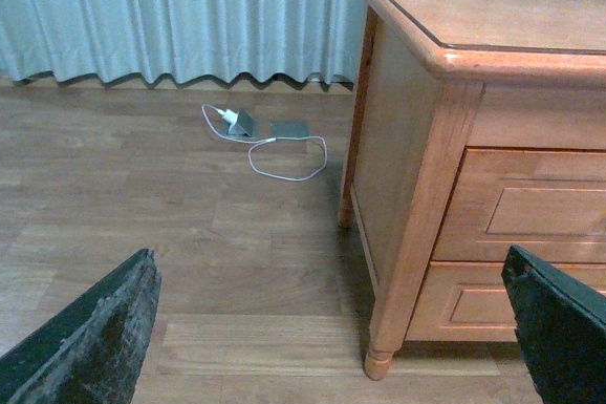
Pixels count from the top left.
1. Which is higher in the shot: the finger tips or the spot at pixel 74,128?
the spot at pixel 74,128
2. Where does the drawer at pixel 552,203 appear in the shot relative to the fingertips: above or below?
above
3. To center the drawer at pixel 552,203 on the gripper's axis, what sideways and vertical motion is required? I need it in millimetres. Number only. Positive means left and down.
(-269, 165)
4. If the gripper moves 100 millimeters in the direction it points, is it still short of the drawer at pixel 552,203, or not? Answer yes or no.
yes
